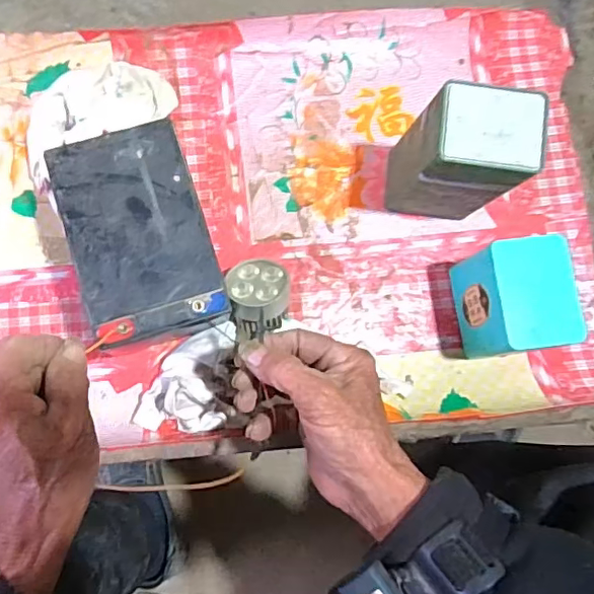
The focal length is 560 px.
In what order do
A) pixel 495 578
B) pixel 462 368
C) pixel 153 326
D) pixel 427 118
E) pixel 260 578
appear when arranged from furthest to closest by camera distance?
pixel 260 578, pixel 462 368, pixel 427 118, pixel 153 326, pixel 495 578

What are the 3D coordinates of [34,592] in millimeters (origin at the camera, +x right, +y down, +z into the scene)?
(-135, 152, 270)

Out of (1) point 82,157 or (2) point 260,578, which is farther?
(2) point 260,578

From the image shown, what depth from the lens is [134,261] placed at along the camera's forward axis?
38.4 centimetres

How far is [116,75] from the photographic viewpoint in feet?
1.535

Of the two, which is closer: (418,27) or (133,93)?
(133,93)

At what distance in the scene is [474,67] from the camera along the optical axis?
0.564m

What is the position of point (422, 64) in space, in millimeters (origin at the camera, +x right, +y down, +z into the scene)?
(113, -217, 555)

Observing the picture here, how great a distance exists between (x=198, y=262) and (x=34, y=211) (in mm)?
189

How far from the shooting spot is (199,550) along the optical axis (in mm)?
740

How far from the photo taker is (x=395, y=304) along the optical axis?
1.666 ft

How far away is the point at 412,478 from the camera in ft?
1.101

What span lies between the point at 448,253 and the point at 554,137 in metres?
0.151

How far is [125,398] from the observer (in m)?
0.455

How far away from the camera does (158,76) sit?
497 millimetres

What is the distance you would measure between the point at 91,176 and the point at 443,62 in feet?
1.168

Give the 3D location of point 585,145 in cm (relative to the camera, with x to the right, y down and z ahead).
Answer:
(42.5, -22.5, 91.4)

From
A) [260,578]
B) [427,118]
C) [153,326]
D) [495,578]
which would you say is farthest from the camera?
[260,578]

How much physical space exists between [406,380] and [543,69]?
325 mm

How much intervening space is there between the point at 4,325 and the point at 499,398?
423 millimetres

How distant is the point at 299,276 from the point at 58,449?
0.886 feet

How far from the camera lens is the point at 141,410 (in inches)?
17.43

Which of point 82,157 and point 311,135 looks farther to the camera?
point 311,135
